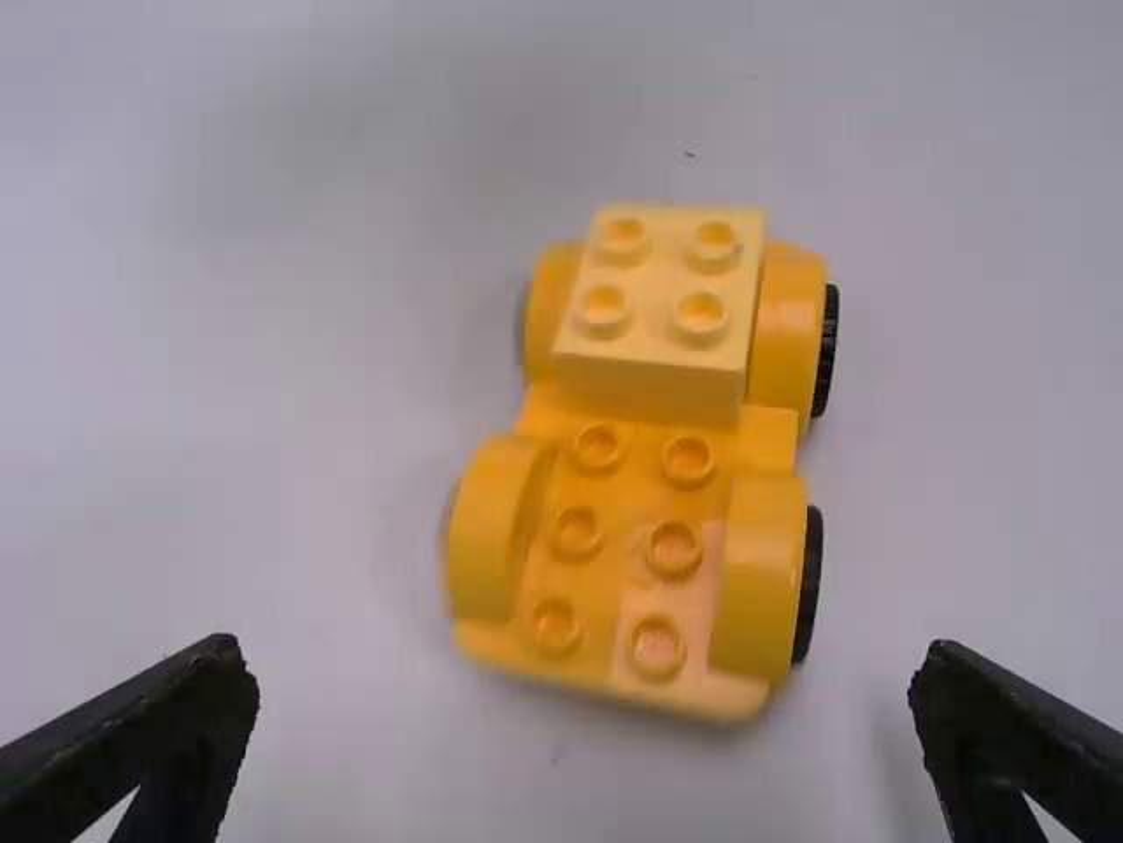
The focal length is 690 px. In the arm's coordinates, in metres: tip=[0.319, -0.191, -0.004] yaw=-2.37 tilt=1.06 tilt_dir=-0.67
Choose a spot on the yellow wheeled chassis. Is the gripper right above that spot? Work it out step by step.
Yellow wheeled chassis: at (615, 510)
Where the gripper would land: (601, 701)
Offset right in the picture ≈ 0.005 m
Offset up in the picture ≈ 0.030 m
Picture right, in the arm's axes = (cos(yaw), sin(yaw)) = (cos(-2.37), sin(-2.37)) = (-0.717, -0.697)
Picture up, in the arm's axes = (-sin(yaw), cos(yaw)) = (0.697, -0.717)
Move = offset right × picture right + offset up × picture up = 0.005 × (-0.717, -0.697) + 0.030 × (0.697, -0.717) = (0.017, -0.025) m
Target = tip + move = (0.319, -0.191) + (0.017, -0.025) = (0.336, -0.216) m
Length of the move = √(0.017² + (-0.025)²) = 0.030 m
Lined up (within 0.02 m)? 0.030 ≥ 0.02, so no
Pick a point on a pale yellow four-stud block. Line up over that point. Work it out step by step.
Pale yellow four-stud block: at (653, 287)
Where the gripper would land: (601, 701)
Offset right in the picture ≈ 0.016 m
Offset up in the picture ≈ 0.064 m
Picture right, in the arm's axes = (cos(yaw), sin(yaw)) = (cos(-2.37), sin(-2.37)) = (-0.717, -0.697)
Picture up, in the arm's axes = (-sin(yaw), cos(yaw)) = (0.697, -0.717)
Move = offset right × picture right + offset up × picture up = 0.016 × (-0.717, -0.697) + 0.064 × (0.697, -0.717) = (0.033, -0.057) m
Target = tip + move = (0.319, -0.191) + (0.033, -0.057) = (0.352, -0.248) m
Length of the move = √(0.033² + (-0.057)²) = 0.066 m
Lined up to begin with (within 0.02 m)? 0.066 ≥ 0.02, so no
